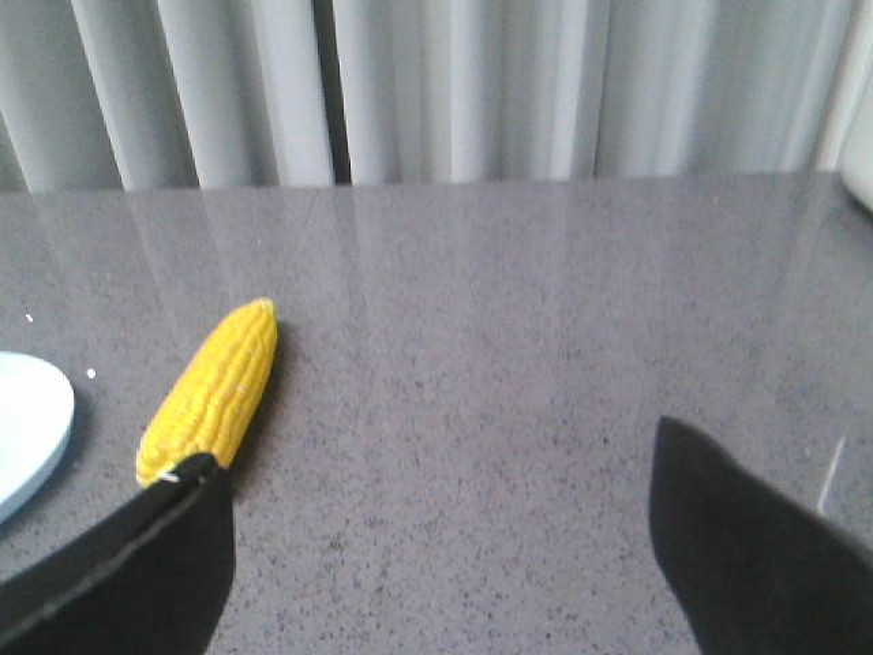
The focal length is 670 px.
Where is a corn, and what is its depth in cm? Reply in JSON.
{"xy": [205, 416], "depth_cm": 36.4}
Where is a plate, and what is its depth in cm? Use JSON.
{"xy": [37, 401], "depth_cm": 43.8}
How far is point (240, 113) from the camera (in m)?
0.74
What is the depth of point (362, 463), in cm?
39.6
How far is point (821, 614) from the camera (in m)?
0.07
